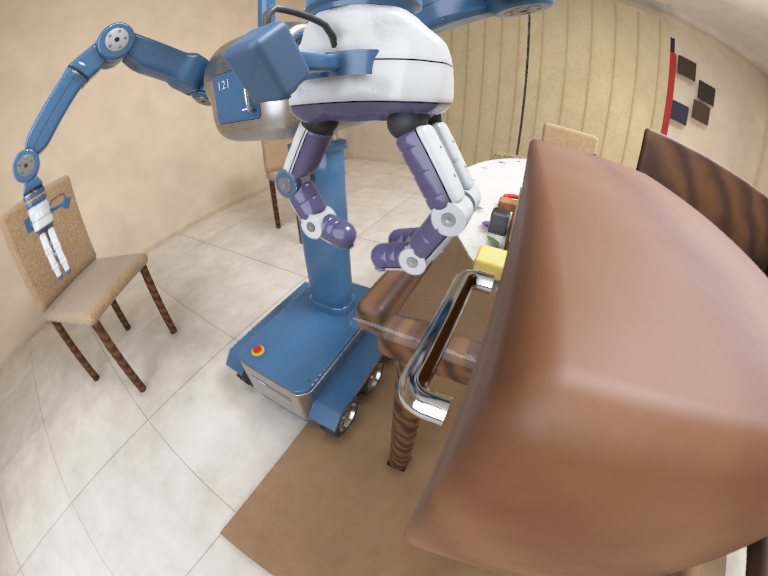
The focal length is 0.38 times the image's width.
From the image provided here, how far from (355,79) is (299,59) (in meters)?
0.037

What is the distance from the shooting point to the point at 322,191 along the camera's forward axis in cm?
79.4

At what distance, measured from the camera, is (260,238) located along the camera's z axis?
2189 mm

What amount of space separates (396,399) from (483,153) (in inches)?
140.58

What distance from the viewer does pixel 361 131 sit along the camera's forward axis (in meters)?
4.214

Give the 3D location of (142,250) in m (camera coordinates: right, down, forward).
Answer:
(-2.185, -0.339, 2.023)

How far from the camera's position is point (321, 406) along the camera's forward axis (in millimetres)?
853

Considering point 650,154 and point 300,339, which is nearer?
point 650,154

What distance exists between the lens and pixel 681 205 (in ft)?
0.284

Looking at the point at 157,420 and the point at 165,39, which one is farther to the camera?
the point at 165,39

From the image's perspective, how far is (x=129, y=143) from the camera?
157.2cm

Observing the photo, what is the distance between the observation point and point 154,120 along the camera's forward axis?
66.70 inches

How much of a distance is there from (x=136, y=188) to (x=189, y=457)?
2.262 meters

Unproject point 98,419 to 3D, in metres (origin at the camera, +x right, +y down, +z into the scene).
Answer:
(-1.340, 0.617, 0.813)

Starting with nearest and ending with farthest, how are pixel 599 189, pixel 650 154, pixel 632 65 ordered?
pixel 599 189
pixel 650 154
pixel 632 65

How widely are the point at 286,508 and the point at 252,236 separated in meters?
2.030

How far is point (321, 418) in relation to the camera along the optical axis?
0.844 metres

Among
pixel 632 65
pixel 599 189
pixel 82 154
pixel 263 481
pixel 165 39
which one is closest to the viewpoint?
pixel 599 189

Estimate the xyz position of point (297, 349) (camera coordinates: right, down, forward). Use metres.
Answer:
(-0.290, 0.206, 0.943)

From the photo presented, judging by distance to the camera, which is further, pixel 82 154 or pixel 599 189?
pixel 82 154

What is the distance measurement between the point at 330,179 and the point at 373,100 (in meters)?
0.714

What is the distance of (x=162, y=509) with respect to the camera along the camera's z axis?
61.0 centimetres

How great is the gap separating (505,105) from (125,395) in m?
4.261
